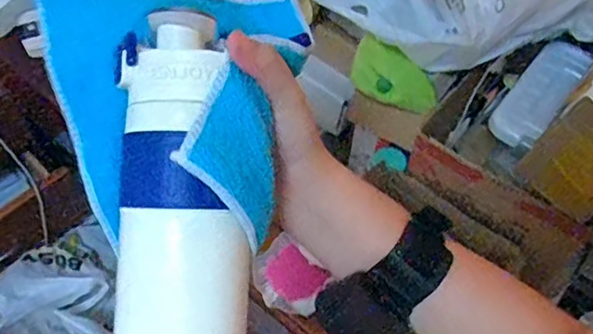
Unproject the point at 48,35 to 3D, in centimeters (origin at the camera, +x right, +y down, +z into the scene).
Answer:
(-14.2, -7.5, 33.5)

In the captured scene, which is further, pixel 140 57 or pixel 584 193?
pixel 584 193

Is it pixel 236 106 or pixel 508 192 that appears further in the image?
pixel 508 192

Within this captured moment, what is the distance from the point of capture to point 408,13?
0.652m

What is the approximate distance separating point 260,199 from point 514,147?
42.1 cm

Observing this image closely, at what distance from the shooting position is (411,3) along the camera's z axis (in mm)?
650

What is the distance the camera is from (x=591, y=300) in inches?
26.46

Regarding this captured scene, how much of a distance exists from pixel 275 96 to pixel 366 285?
0.421 ft

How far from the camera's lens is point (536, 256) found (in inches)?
25.29

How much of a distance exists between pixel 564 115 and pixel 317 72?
0.354 m

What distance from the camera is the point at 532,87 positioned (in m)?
0.687

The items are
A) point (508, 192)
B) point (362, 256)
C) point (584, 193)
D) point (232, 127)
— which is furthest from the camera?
point (508, 192)

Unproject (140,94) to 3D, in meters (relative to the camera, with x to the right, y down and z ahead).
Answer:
(-0.080, -0.038, 0.301)

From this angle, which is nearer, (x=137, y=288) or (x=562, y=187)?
(x=137, y=288)

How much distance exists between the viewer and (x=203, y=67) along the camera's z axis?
293mm

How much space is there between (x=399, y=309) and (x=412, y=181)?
1.144 feet

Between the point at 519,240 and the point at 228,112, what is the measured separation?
461 millimetres

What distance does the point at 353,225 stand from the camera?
351 mm

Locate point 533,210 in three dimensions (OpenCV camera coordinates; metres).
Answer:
(0.243, 0.045, 0.601)

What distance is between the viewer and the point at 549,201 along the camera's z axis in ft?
1.907

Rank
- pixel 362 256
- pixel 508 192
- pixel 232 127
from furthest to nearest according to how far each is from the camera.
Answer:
pixel 508 192
pixel 362 256
pixel 232 127

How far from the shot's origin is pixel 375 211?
1.163 ft

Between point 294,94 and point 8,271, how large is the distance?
1.140 meters
